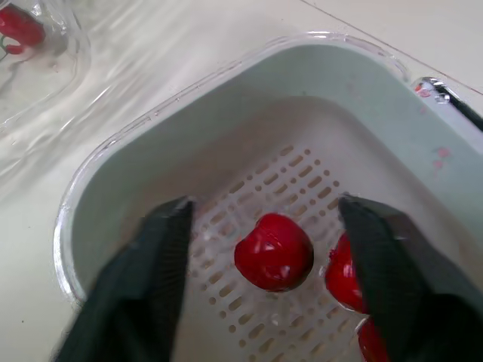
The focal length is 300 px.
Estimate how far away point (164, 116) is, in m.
0.11
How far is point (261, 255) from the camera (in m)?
0.12
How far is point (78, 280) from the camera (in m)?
0.09
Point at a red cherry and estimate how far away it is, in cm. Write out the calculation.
Location: (274, 256)
Endpoints: (252, 282), (300, 228)
Size in the image = √((300 − 252)² + (282 − 228)²) = 72 px
Actual size ≈ 3.2 cm
Depth = focal length × actual size ÷ size in the image = 300 × 3.2 ÷ 72 = 13.3 cm
